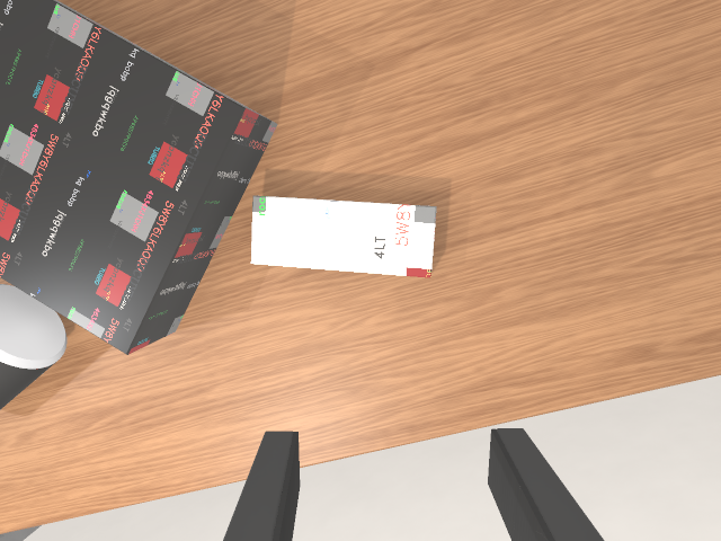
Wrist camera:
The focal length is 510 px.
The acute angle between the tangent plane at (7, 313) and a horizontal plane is 90°.
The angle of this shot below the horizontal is 79°.
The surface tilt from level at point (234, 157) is 90°.
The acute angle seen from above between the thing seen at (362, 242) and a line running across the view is 3°.
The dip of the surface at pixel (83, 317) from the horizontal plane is 0°.
